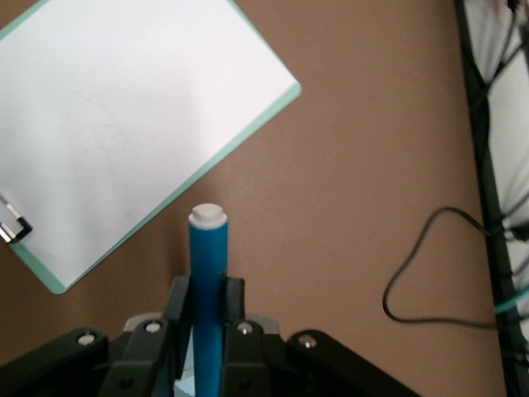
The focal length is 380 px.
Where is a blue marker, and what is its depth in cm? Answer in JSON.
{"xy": [208, 218], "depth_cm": 14.9}
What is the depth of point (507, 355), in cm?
40.0
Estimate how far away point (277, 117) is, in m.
0.37
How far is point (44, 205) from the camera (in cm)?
34.7
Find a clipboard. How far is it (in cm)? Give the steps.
Pixel: (127, 82)
Edge pixels: (25, 12), (178, 195)
Span in pixels = sqrt((178 - 25)^2 + (195 - 12)^2) = 239 px
Actual span ≈ 22.2 cm
Depth = focal length * actual span / span in pixels = 380 * 22.2 / 239 = 35.3 cm
